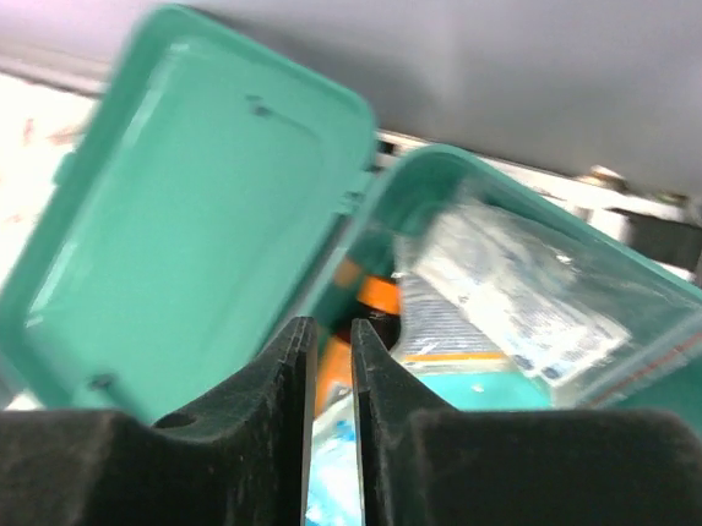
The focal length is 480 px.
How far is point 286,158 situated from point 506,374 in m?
0.153

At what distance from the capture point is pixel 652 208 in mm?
320

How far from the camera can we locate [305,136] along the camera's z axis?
0.747 ft

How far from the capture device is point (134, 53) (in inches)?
9.95

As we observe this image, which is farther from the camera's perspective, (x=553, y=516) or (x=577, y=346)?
(x=577, y=346)

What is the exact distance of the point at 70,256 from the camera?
0.900 feet

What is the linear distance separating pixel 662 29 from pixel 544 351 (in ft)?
0.459

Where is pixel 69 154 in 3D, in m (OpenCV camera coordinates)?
(-0.153, -0.059, 0.259)

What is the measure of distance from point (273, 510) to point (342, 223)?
136mm

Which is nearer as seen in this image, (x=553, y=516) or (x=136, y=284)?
(x=553, y=516)

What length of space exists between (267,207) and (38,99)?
0.250 metres

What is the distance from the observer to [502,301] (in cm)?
23.1

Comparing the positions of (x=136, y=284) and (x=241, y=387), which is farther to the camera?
(x=136, y=284)

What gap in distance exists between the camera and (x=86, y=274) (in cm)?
27.2

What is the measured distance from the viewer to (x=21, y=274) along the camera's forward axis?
26.7cm

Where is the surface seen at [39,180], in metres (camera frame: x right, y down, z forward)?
(-0.234, -0.062, 0.357)

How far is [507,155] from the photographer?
33.1cm

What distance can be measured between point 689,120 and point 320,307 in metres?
0.182

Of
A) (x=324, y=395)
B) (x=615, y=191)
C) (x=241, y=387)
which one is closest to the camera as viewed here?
(x=241, y=387)

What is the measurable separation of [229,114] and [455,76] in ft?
0.376

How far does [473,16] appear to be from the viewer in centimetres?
17.7

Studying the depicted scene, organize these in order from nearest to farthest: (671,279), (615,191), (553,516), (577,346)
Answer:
1. (553,516)
2. (671,279)
3. (577,346)
4. (615,191)

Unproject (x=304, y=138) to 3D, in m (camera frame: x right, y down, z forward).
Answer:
(-0.022, -0.059, 0.228)
